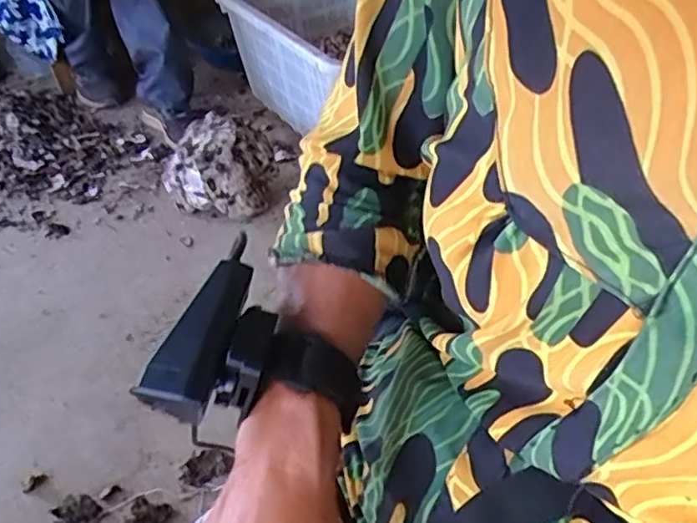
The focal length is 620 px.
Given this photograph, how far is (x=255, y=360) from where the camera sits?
26.7 cm

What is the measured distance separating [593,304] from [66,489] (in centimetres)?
80.9

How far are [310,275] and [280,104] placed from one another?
1.227 metres

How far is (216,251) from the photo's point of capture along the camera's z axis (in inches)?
45.49

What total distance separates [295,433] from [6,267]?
1085 millimetres

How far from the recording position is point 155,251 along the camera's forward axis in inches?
45.53

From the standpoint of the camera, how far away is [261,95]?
157.2 cm

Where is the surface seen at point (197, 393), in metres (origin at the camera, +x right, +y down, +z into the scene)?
(-0.063, 0.055, 0.261)

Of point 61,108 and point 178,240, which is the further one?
point 61,108

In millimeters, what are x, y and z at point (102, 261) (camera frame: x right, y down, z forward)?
(-446, -1, 1149)

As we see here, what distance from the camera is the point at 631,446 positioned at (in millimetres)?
192

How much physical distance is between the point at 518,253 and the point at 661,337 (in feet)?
0.170

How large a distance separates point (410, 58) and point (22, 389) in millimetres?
877

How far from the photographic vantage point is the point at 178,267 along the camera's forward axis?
43.73 inches

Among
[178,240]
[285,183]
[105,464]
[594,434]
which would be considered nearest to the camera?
[594,434]

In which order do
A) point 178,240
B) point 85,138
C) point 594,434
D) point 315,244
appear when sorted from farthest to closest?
point 85,138
point 178,240
point 315,244
point 594,434

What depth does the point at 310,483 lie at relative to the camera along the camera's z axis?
0.258 meters

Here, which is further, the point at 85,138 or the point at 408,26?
the point at 85,138

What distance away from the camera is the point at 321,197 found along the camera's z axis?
0.326 meters

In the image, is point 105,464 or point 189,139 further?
point 189,139

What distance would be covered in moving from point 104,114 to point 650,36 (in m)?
1.639

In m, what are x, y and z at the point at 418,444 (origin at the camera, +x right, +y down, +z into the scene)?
(0.033, 0.086, 0.295)

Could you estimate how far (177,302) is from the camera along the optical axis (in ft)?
3.358
